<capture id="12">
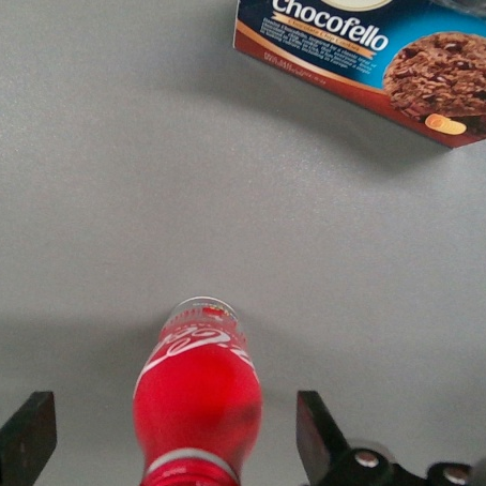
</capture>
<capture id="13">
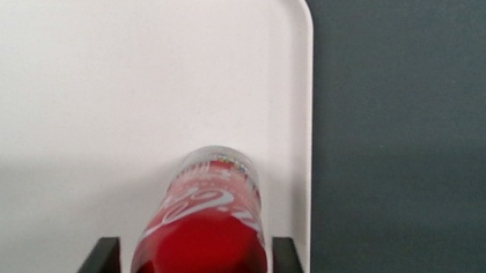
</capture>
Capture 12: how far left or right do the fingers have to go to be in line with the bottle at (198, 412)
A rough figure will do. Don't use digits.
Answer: One centimetre right
